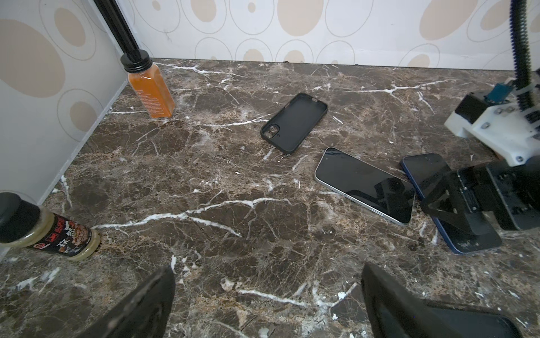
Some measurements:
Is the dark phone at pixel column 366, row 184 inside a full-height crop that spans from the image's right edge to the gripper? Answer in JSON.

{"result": "yes"}

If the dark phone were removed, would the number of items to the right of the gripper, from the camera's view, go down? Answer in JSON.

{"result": "yes"}

